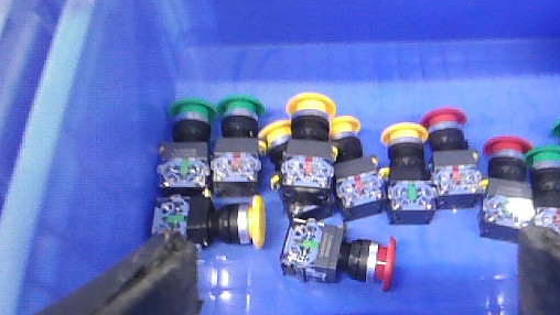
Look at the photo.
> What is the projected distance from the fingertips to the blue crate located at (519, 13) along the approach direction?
roughly 40.4 cm
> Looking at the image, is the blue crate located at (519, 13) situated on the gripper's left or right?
right
